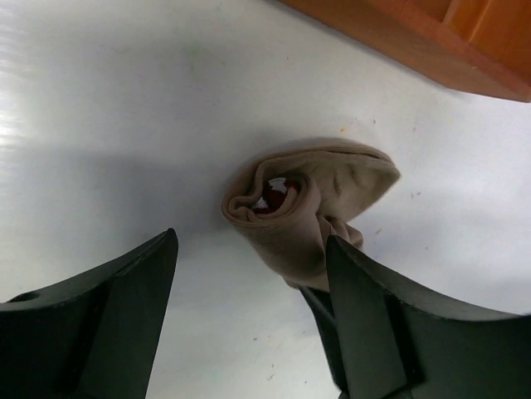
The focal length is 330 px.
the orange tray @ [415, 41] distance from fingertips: 0.11 m
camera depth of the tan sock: 0.16 m
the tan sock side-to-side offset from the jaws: 0.03 m to the right
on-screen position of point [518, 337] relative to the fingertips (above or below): below
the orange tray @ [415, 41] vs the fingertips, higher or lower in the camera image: higher
